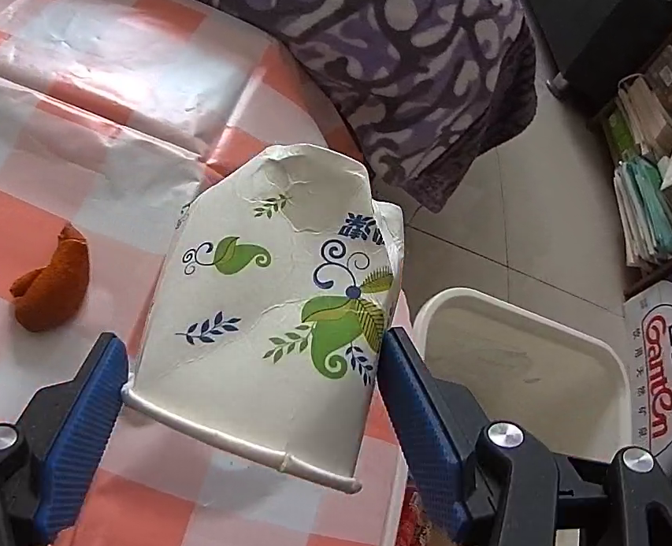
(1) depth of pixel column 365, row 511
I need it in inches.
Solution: The depth is 8.9 in.
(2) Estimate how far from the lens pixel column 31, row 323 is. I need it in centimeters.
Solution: About 19.3 cm from the camera.
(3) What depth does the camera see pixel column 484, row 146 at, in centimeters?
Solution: 52.3 cm, roughly.
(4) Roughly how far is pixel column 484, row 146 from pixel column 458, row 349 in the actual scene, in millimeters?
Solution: About 265 mm apart.
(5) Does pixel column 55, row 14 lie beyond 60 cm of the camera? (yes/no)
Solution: No.
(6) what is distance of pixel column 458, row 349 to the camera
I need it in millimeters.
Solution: Approximately 366 mm.
